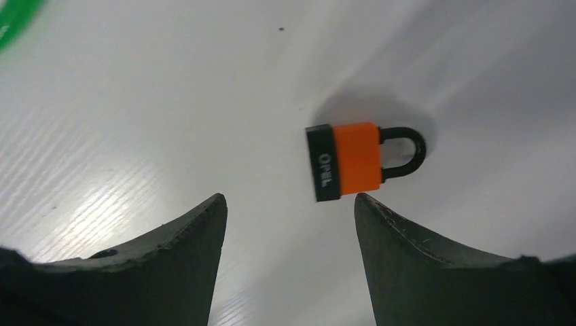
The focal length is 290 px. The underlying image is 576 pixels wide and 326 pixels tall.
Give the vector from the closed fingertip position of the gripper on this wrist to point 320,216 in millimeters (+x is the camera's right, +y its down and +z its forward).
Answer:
(22, 21, 61)

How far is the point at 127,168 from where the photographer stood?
20.9 centimetres

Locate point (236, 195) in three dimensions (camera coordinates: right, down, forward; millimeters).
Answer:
(-39, 23, 210)

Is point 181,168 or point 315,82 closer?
point 315,82

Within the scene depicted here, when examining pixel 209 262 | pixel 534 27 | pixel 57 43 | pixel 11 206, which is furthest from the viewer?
pixel 11 206

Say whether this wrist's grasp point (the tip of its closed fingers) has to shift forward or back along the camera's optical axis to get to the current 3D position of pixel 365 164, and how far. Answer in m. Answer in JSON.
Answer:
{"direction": "forward", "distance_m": 0.024}

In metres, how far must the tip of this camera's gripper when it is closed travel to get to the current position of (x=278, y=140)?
0.055

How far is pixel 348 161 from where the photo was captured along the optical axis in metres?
0.172

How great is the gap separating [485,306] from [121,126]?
0.708 ft

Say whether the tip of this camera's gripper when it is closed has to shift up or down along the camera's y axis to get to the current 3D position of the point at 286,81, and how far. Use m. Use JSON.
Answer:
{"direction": "up", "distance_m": 0.068}

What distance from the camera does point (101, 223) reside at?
0.229m

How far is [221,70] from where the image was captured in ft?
0.592

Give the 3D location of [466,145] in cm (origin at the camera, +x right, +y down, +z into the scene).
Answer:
(11.2, -1.2, 18.4)

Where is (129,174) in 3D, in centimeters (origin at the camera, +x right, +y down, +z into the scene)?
(-11.7, 0.8, 21.1)

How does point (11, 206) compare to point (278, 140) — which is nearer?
point (278, 140)

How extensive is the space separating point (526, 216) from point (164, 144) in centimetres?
25.3

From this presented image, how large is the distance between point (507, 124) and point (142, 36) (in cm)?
23.0

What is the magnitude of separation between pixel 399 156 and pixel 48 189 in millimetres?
259

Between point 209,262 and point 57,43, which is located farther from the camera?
point 57,43

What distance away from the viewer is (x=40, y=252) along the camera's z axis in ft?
0.803

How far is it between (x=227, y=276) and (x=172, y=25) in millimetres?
186

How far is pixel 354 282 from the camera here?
0.749ft

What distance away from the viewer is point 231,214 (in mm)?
216

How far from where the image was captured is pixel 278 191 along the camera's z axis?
0.206 m

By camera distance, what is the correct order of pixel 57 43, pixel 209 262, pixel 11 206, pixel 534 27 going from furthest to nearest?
1. pixel 11 206
2. pixel 57 43
3. pixel 534 27
4. pixel 209 262

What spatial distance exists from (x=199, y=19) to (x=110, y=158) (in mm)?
117

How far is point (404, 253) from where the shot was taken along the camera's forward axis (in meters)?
0.082
